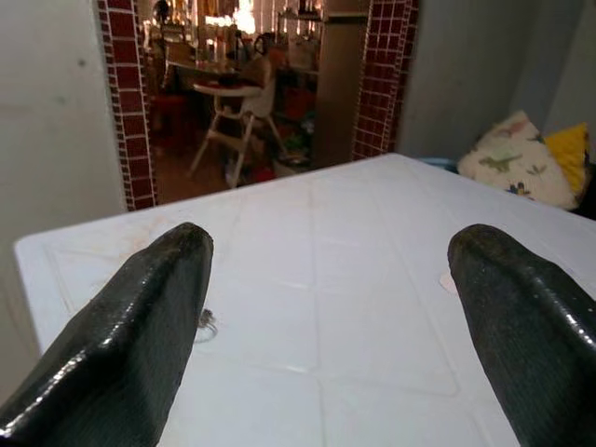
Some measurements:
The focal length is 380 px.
Straight-line distance, the point at (53,165) to the point at (102,117)? (Unit: centimeters) Roughly is fine. Number only.
15
quick q: the point at (345,258) farther from cam than the point at (345,340)?
Yes.
What's the depth of the point at (70,300) in this frame? (Unit: centimeters) Roughly is fine. Number only.
37
Is the point at (242,305) less than 50 cm out from the lens?
Yes.
Report the point-to-point distance between the point at (95,178) and the point at (242,305). (Unit: centimeters) Roughly is fine. Number only.
65
